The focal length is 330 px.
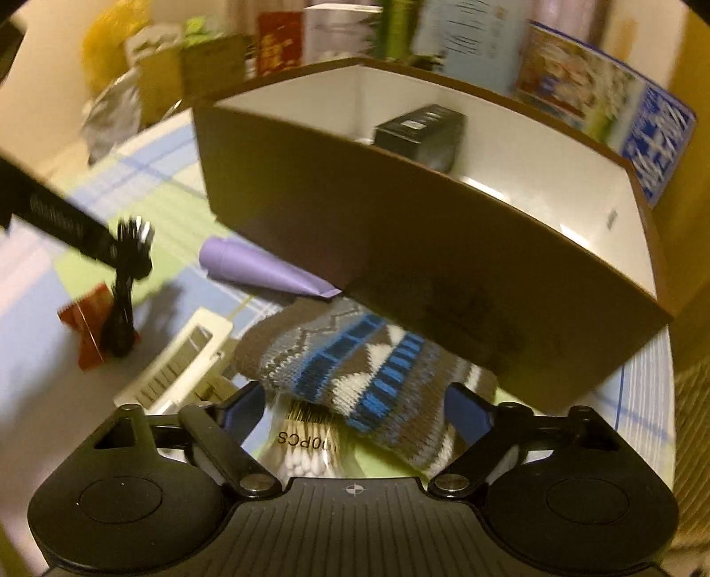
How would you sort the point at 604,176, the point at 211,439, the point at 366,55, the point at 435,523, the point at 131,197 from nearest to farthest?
the point at 435,523 < the point at 211,439 < the point at 604,176 < the point at 131,197 < the point at 366,55

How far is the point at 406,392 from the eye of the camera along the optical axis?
0.154m

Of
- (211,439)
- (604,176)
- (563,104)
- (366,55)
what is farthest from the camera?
(366,55)

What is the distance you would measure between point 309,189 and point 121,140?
1.145 meters

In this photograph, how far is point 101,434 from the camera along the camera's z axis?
0.206 ft

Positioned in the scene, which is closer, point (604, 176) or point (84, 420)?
point (84, 420)

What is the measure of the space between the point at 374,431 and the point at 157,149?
483 mm

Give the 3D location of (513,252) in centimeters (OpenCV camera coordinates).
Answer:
(7.7, -2.6, 14.7)

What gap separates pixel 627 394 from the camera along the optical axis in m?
0.202

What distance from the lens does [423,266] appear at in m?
0.189

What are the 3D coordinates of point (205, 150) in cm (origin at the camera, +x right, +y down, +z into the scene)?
(-12.6, -13.2, 23.8)

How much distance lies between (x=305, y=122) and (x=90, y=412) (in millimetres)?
343

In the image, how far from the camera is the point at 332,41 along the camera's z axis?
416mm

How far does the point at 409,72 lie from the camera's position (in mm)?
321

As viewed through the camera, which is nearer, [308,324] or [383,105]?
[308,324]

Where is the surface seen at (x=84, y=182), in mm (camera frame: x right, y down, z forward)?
(-393, -180, 337)

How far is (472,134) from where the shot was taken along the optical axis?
33.3 cm

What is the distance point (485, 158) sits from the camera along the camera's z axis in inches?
13.54

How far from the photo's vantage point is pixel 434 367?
6.83 inches

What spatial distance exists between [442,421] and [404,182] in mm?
120

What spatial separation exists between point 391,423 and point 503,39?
479 mm

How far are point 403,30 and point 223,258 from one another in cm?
42.6

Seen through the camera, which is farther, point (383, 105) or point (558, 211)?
point (383, 105)
